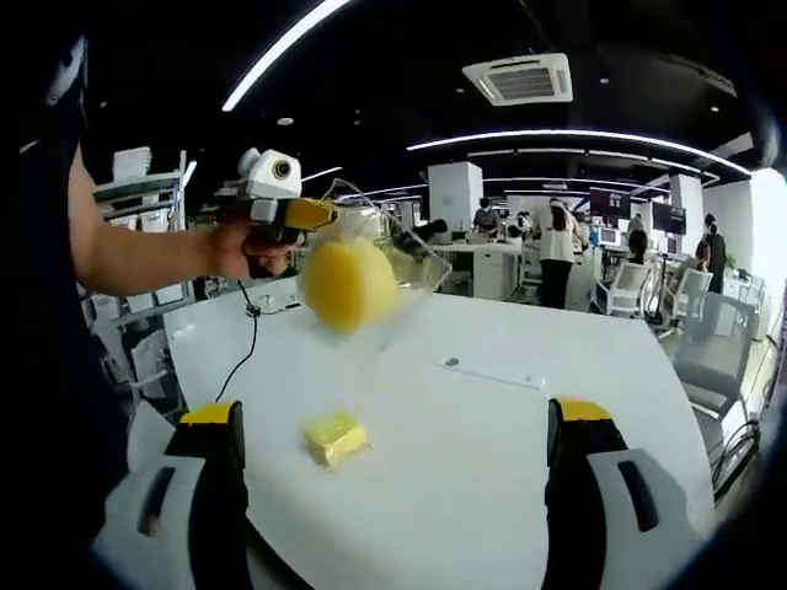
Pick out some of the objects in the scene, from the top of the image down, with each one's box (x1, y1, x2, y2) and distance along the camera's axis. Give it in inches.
- computer monitor: [599, 227, 620, 247], 91.3 in
- white office chair: [515, 241, 541, 305], 117.0 in
- white cabinet: [473, 252, 518, 300], 122.3 in
- white cabinet: [566, 257, 595, 312], 94.1 in

